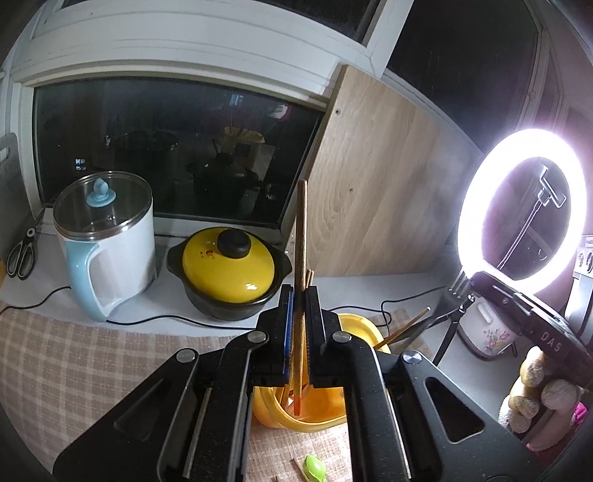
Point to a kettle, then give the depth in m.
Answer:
(107, 240), 0.198 m

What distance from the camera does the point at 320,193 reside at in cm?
38.2

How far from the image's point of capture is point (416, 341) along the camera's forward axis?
41.8 cm

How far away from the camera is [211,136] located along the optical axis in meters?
0.364

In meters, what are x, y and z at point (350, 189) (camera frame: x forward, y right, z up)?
(0.399, 0.095, 0.081)

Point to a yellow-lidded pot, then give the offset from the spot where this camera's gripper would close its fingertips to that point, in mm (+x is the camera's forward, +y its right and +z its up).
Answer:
(228, 272), offset (162, -92, -15)

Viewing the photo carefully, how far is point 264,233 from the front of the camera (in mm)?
513

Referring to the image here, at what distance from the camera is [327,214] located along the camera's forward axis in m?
0.411

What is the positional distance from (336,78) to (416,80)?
236mm

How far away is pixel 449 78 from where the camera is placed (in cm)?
38.0

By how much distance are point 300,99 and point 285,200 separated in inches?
8.94

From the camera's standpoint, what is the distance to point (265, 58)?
0.827 ft

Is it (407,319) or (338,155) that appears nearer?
(338,155)

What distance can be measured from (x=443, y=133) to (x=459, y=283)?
40.1 cm

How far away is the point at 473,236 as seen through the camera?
22.4 centimetres

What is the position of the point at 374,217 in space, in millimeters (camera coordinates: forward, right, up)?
(456, 160, 37)

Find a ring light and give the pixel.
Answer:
(518, 204)

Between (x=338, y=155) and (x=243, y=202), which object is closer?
(x=338, y=155)

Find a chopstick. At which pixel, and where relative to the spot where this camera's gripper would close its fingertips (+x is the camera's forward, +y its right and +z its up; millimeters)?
[301,237], offset (-14, 2, 33)

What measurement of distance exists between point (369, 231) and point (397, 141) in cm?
19.7

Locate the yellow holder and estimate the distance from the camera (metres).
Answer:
[356,326], 0.247 metres

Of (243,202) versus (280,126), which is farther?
(243,202)

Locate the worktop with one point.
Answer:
(74,363)
